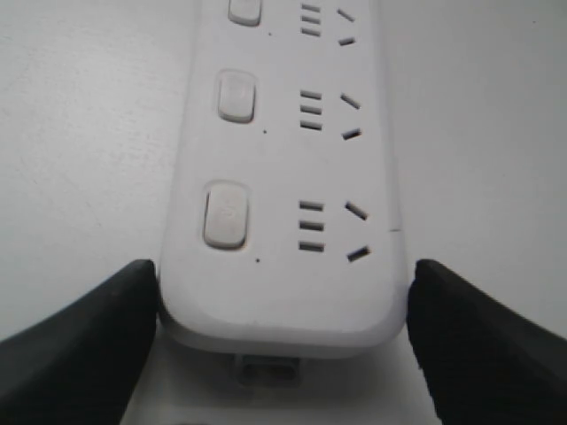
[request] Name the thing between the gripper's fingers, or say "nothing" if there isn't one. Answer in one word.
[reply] Powerstrip
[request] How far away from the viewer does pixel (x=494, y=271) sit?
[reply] 17.7 cm
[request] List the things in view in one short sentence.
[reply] A white power strip with switches and sockets, two dark gripper fingers and a pale surface are in view.
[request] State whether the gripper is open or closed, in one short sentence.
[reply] The gripper is open.
